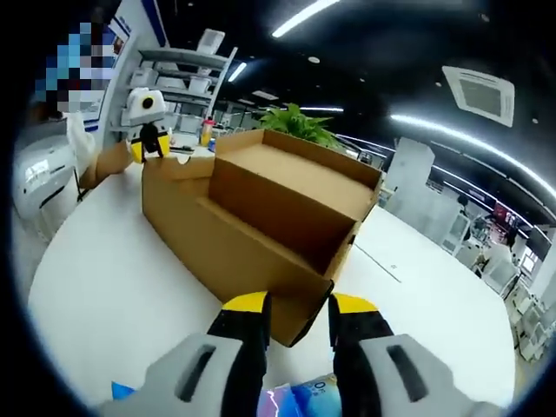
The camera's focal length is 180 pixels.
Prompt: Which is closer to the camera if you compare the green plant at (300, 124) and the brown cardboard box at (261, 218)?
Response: the brown cardboard box

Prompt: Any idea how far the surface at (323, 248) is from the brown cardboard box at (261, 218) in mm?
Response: 113 millimetres

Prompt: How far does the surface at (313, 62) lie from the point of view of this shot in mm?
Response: 2652 millimetres

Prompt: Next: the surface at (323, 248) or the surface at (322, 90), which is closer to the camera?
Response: the surface at (323, 248)

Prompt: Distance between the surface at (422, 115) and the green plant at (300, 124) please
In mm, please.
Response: 3619 millimetres

